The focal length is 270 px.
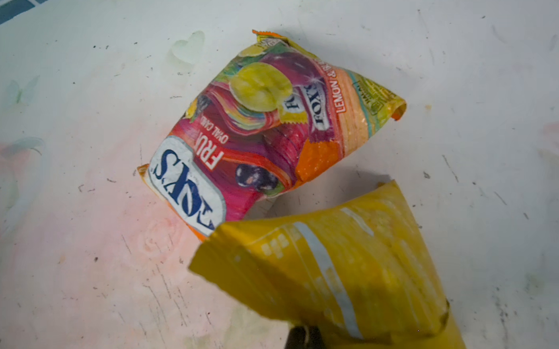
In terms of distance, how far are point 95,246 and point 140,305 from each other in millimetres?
63

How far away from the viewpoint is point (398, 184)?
0.555 feet

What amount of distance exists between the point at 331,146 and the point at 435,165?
0.252ft

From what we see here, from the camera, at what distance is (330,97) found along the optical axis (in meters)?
0.149

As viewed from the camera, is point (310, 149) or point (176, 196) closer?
point (310, 149)

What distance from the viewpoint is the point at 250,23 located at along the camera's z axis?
0.815 ft

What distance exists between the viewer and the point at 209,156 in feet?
0.487

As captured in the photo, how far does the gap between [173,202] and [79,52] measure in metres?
0.238

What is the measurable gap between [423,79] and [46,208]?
1.065 feet

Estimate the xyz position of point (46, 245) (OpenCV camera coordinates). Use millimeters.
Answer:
(-192, 56, 238)

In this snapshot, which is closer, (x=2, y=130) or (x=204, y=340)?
(x=204, y=340)

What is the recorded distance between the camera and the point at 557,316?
0.126m

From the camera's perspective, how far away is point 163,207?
0.216 metres

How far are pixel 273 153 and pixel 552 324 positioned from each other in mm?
168

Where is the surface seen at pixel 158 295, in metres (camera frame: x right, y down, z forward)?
(-0.085, 0.081, 0.195)

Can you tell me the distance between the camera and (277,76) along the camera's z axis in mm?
162

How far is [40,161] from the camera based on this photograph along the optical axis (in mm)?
271

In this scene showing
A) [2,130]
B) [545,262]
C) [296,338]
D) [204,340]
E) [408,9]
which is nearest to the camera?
[296,338]

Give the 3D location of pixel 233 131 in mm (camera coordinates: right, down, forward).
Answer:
(-23, -21, 147)

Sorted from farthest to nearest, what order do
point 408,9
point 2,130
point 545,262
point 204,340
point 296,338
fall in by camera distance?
point 2,130 > point 408,9 > point 204,340 > point 545,262 > point 296,338

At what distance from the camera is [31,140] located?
28.3 cm

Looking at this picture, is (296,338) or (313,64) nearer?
(296,338)

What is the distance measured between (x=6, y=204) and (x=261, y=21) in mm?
279
